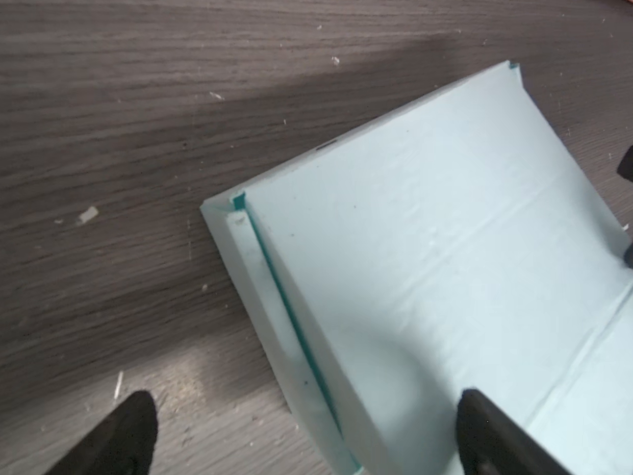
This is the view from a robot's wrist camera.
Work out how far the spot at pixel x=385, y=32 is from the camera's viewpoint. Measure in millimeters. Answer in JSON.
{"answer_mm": 172}
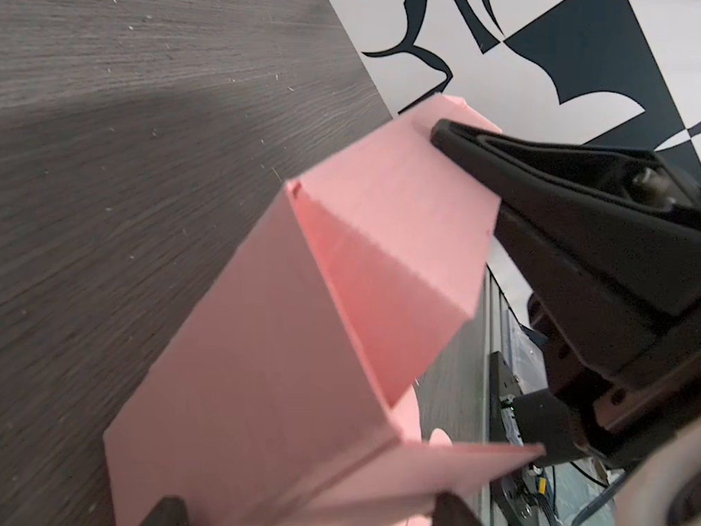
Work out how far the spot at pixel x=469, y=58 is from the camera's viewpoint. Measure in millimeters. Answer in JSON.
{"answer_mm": 647}
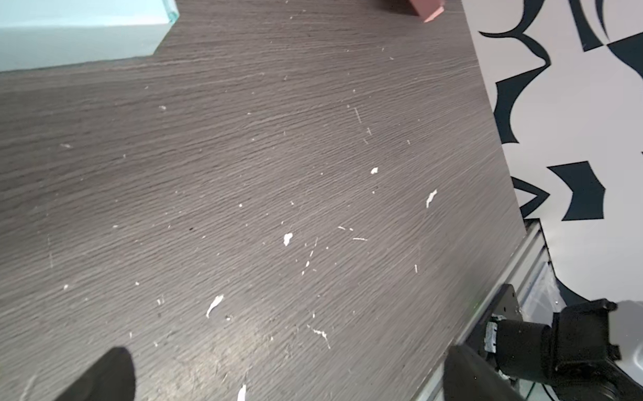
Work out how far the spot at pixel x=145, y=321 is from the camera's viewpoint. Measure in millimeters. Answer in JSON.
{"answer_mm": 202}
